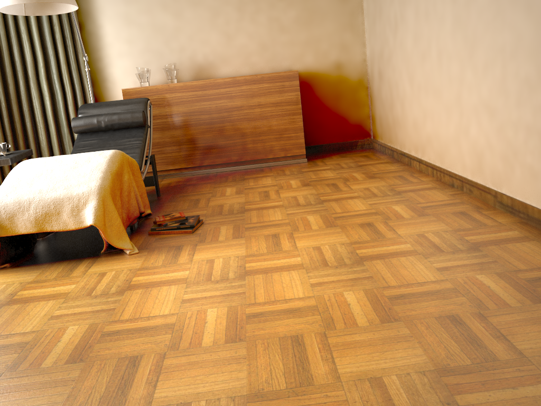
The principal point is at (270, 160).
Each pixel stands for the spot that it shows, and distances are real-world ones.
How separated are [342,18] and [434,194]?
251 centimetres

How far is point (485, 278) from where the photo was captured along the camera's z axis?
5.85 ft

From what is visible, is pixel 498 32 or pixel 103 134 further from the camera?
pixel 103 134

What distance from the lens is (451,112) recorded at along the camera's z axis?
3.03 metres

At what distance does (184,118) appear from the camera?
4453 millimetres

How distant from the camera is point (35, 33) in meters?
4.20

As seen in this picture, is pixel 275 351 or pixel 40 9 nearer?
pixel 275 351

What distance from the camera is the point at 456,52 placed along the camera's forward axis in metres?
2.88

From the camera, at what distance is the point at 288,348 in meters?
1.46

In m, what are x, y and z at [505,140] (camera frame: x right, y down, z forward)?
(1.23, -0.10, 2.44)

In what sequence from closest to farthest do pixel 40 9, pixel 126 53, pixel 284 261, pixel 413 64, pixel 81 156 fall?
pixel 284 261 < pixel 81 156 < pixel 40 9 < pixel 413 64 < pixel 126 53

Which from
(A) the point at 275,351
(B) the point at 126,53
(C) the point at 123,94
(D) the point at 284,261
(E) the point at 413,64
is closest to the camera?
(A) the point at 275,351

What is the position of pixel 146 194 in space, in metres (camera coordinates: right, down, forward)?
(-0.85, 0.23, 3.18)

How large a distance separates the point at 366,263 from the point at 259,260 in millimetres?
501

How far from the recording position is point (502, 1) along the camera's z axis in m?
2.32

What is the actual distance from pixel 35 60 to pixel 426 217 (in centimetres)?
368

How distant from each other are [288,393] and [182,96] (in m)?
3.52

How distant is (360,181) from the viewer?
358 cm

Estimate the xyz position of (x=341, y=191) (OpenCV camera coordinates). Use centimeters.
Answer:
(50, 22, 332)

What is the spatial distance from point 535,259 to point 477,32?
1323mm

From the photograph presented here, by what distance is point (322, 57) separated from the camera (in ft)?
16.0

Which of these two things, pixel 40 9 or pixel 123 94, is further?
pixel 123 94

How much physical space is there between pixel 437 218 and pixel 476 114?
67 cm
